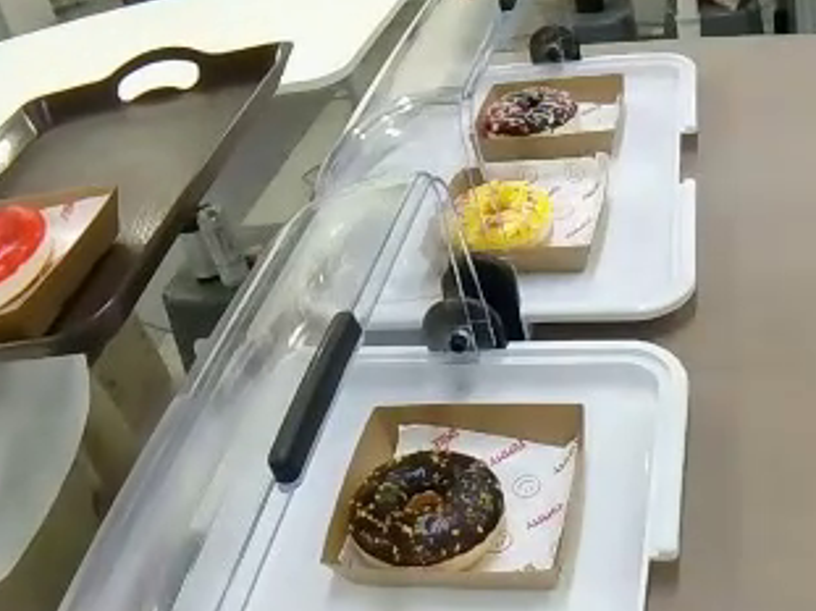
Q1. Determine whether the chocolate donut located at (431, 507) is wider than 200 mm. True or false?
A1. False

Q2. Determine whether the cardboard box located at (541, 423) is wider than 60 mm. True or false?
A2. True

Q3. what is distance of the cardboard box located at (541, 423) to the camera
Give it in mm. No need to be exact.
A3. 604 mm

